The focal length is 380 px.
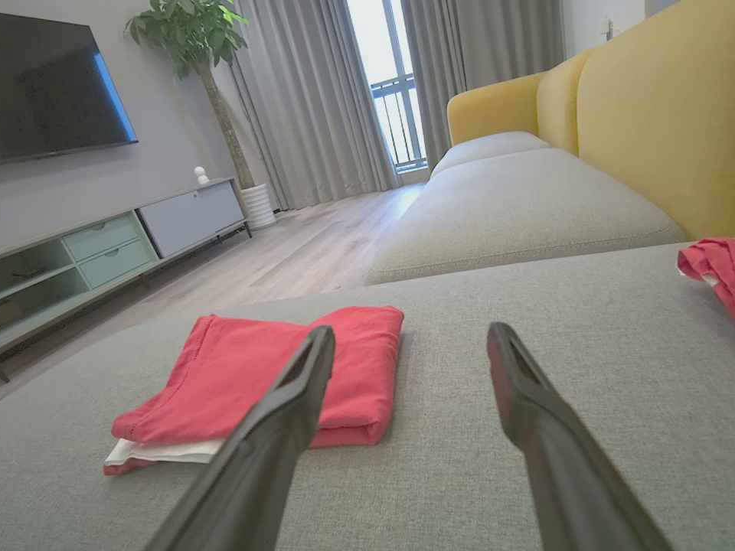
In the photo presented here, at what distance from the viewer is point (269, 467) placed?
0.067 metres

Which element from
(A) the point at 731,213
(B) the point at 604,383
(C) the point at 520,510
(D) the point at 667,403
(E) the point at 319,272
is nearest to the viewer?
(C) the point at 520,510

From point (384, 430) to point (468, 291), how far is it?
7.87 inches

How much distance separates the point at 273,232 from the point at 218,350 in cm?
298.9

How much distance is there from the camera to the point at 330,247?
231.0 cm

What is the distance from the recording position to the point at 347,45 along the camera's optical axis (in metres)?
3.557

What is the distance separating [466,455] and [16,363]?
7.805ft

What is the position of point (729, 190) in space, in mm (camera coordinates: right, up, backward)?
(505, 121, -476)

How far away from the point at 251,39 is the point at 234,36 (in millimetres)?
779

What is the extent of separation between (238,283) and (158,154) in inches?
60.35

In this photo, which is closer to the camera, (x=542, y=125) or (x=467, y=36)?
(x=542, y=125)

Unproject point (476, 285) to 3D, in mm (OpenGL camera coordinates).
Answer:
(120, -10, -407)

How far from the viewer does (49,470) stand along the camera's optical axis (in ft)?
1.030

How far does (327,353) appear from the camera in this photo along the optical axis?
0.322 feet

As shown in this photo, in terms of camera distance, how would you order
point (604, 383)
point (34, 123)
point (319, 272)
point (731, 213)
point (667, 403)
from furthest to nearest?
point (34, 123) → point (319, 272) → point (731, 213) → point (604, 383) → point (667, 403)

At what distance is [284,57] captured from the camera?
374.3cm

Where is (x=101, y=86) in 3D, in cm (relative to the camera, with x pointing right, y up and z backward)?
(-166.1, 118.4, -256.0)

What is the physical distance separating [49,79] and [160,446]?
2828mm

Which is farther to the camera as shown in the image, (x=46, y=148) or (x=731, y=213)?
(x=46, y=148)

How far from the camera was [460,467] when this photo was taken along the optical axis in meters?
0.200

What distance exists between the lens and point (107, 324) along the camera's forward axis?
204.3 centimetres

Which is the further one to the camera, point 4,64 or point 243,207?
point 243,207

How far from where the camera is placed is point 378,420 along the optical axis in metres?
0.225
